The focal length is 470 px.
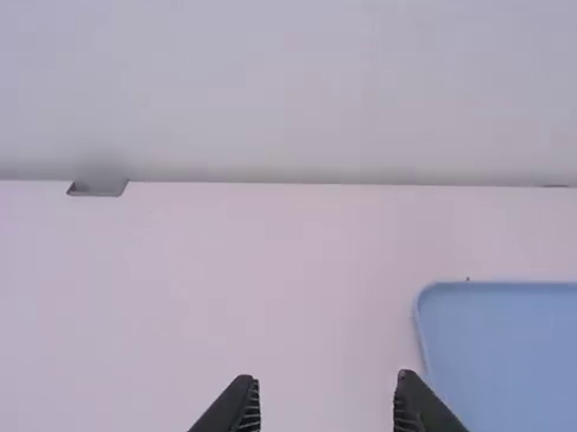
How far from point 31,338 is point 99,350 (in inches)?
2.41

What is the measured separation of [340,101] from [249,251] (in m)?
0.200

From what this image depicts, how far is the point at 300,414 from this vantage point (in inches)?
13.38

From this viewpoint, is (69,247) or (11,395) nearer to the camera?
(11,395)

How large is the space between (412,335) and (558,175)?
0.340 metres

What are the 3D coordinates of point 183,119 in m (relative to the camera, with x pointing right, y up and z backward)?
(-0.121, 0.113, -0.555)

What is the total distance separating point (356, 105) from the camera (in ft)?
1.747

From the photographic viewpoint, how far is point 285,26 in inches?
19.07

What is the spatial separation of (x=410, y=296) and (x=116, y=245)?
11.84 inches

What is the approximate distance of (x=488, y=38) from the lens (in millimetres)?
479

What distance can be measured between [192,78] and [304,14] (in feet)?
0.462

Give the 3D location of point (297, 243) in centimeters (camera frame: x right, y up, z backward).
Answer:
(1.0, -2.9, -49.0)

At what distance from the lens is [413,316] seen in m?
0.409

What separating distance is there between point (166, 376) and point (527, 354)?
293 millimetres

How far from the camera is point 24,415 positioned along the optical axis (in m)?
0.346

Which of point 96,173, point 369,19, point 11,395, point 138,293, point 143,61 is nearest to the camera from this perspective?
point 11,395

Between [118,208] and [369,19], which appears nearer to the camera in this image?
[369,19]

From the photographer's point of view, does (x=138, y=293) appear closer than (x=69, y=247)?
Yes

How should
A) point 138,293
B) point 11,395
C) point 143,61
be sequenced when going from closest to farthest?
point 11,395, point 138,293, point 143,61

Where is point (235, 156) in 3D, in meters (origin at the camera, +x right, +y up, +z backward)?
(-0.064, 0.074, -0.582)

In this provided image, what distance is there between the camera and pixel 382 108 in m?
0.534

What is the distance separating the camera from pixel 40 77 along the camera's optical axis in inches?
20.98

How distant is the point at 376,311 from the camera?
0.414 meters
